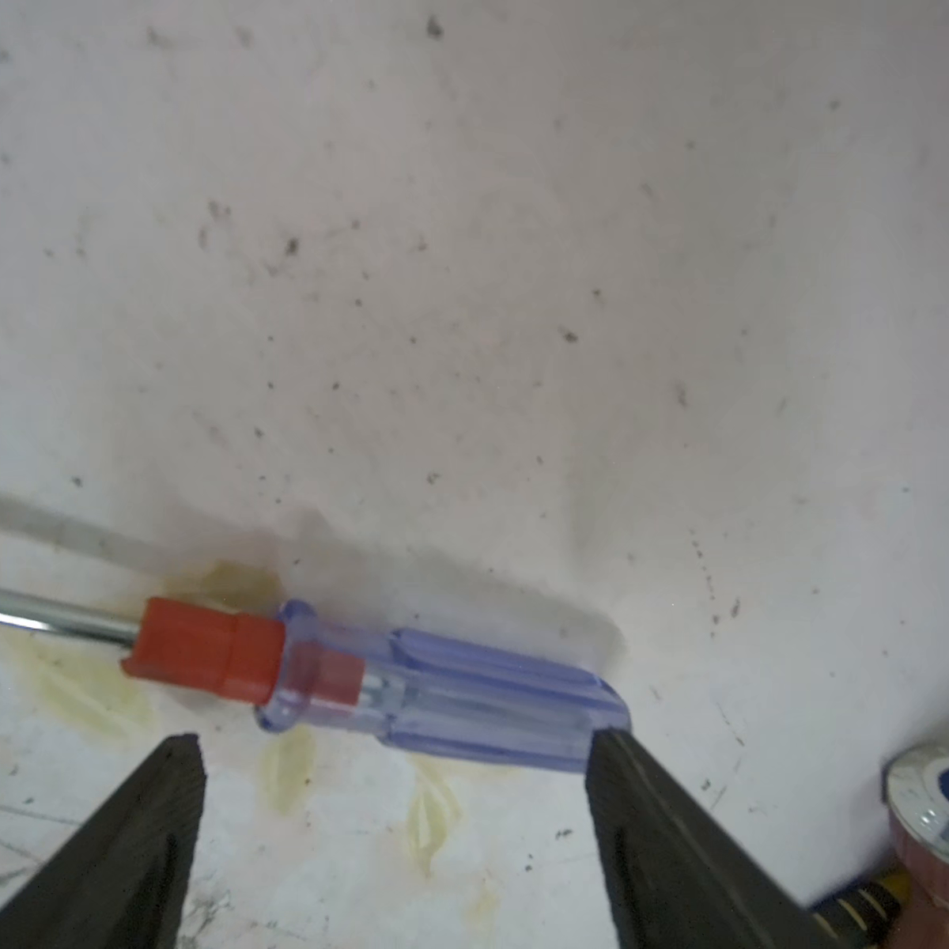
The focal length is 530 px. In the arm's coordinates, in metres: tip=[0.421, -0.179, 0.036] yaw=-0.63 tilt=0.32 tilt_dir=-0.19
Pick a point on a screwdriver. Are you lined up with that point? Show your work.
Screwdriver: pixel (434, 690)
Spot straight below the gripper: (390, 748)
Error right in the picture ~ 0.008 m
Error up in the picture ~ 0.013 m
Picture right, in the arm's axes = (cos(yaw), sin(yaw)) = (cos(-0.63), sin(-0.63)) = (0.808, -0.589)
Picture up, in the arm's axes = (-sin(yaw), cos(yaw)) = (0.589, 0.808)
Move = error right * picture right + error up * picture up = 0.008 * (0.808, -0.589) + 0.013 * (0.589, 0.808) = (0.014, 0.006) m
Target = tip + move = (0.421, -0.179) + (0.014, 0.006) = (0.435, -0.173) m
Distance to move = sqrt(0.014**2 + 0.006**2) = 0.015 m
Lined up (within 0.02 m)? 0.015 < 0.02, so yes
